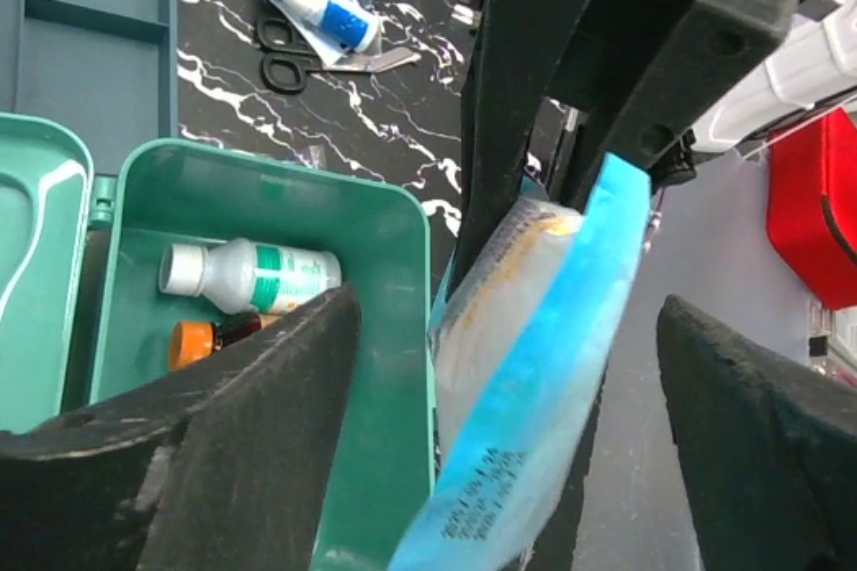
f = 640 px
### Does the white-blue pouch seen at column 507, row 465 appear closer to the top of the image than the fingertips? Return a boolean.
False

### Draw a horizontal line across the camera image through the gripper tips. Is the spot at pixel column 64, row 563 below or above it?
Below

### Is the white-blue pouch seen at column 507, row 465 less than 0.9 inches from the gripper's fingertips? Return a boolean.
False

